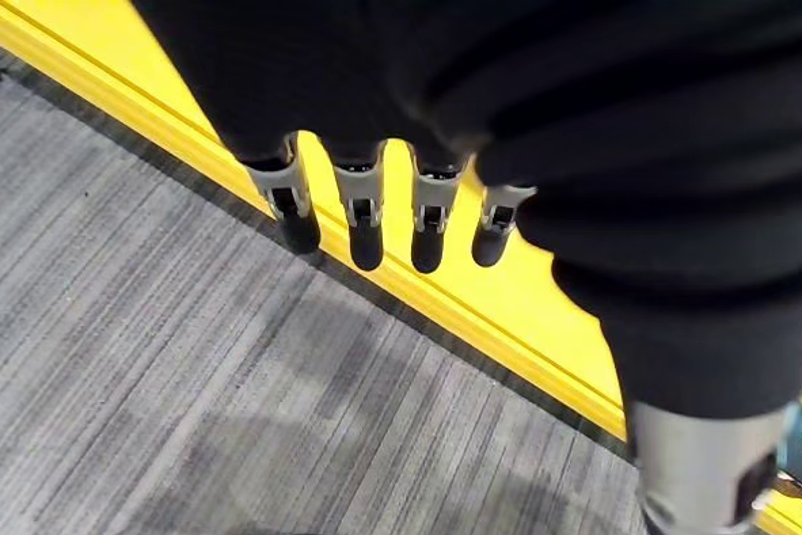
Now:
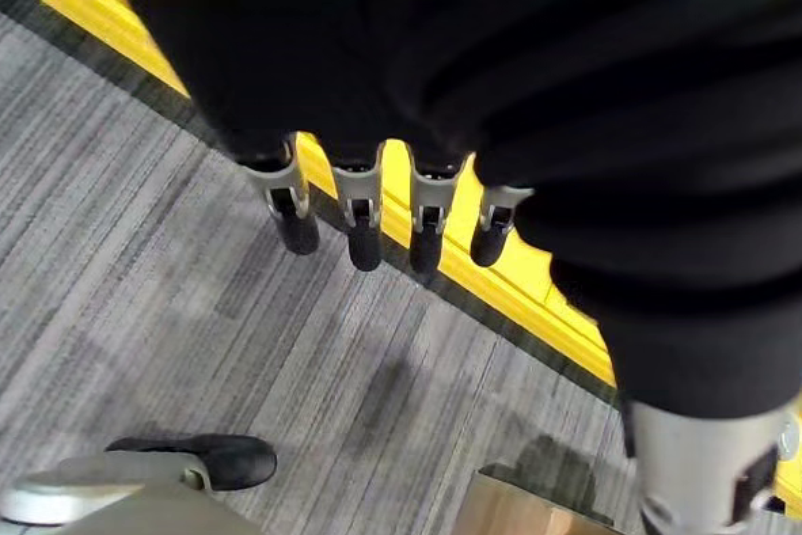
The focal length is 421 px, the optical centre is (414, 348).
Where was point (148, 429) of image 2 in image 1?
[250, 529]
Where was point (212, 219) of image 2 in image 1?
[315, 331]
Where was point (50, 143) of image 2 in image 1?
[189, 273]
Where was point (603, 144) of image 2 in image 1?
on the gripper
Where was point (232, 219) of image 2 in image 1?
[334, 329]
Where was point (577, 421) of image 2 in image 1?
hidden
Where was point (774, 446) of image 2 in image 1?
on the gripper
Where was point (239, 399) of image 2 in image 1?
[330, 499]
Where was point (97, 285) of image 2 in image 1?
[217, 393]
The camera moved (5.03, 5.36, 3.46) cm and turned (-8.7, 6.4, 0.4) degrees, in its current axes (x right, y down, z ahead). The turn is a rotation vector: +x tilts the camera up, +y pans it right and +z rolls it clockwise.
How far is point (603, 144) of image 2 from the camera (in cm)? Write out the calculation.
Same point in image 1: it moves with the camera, so can't triangulate
Depth ≈ 5.1 cm
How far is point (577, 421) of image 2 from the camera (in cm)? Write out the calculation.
Same point in image 1: hidden, so can't triangulate
Depth ≈ 81.4 cm
